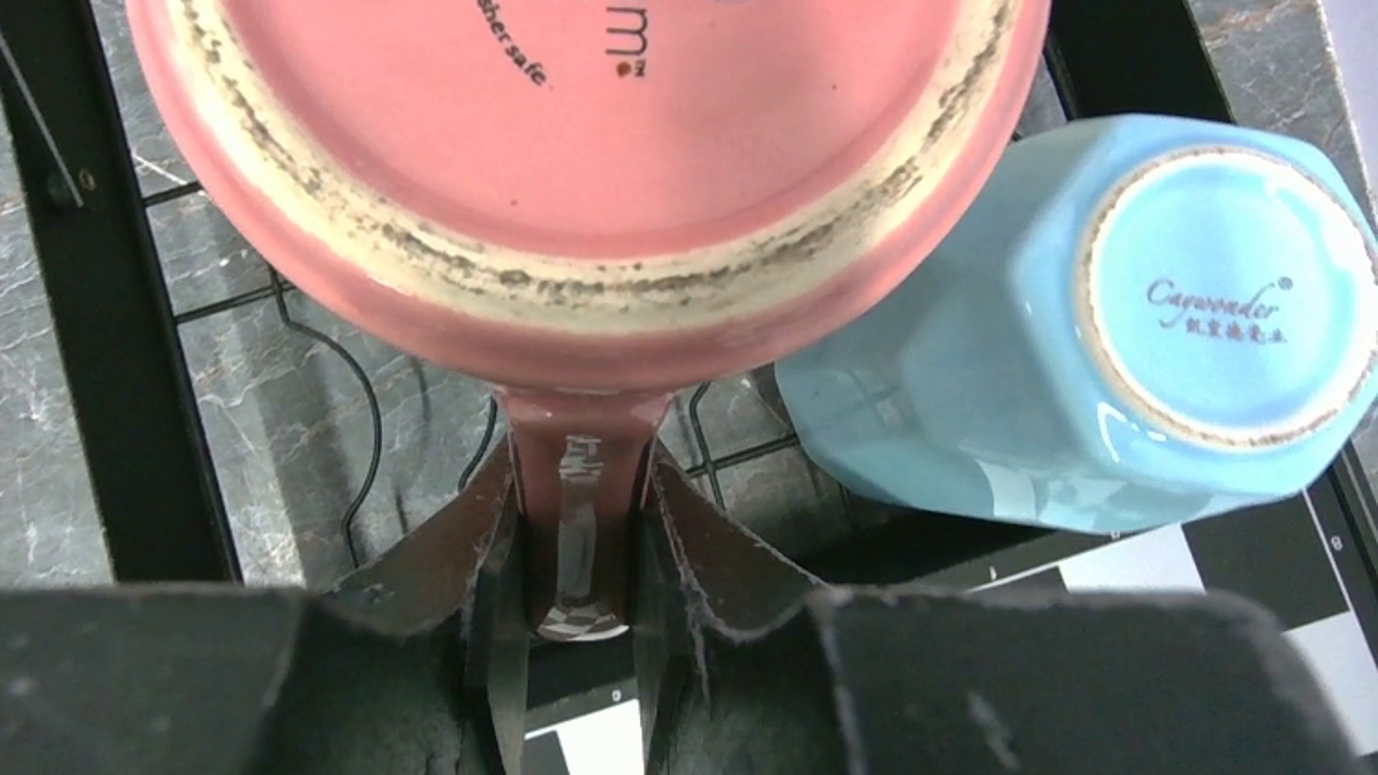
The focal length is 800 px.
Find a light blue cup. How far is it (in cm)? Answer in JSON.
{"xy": [1104, 379], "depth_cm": 11.8}
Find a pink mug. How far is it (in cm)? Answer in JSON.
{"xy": [593, 139], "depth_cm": 6.6}
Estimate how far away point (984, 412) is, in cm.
13.5
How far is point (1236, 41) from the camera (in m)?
0.265
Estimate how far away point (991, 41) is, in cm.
6.7
